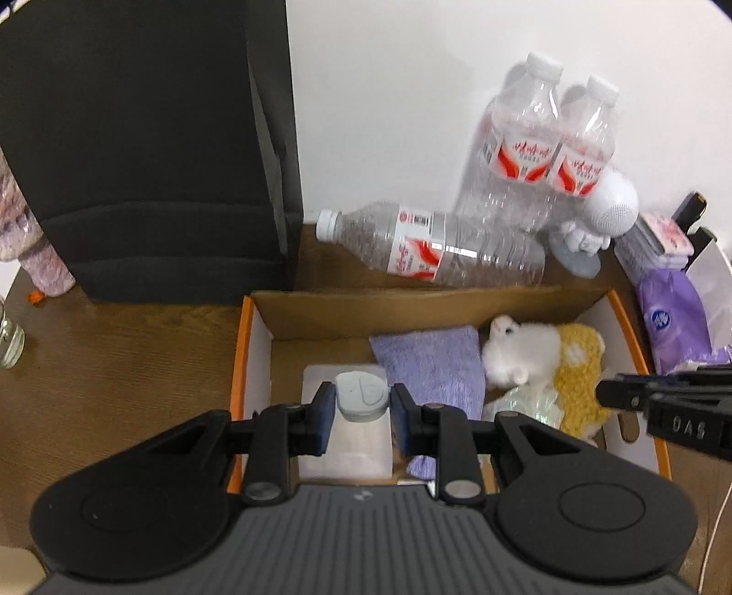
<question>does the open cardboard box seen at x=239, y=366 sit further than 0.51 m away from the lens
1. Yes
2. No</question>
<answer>2</answer>
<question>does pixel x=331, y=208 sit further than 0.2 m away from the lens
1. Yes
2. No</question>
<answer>1</answer>
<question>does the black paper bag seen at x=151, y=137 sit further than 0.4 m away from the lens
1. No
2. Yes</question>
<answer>1</answer>
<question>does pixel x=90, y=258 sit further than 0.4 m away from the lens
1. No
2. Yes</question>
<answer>1</answer>
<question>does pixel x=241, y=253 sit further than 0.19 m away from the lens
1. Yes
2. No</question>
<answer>1</answer>
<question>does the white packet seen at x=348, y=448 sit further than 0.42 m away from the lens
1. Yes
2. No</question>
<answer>2</answer>
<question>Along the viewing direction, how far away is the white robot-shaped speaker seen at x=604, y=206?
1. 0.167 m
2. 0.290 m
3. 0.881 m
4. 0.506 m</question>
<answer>2</answer>
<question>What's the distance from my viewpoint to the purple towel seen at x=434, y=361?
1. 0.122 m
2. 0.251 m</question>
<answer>2</answer>
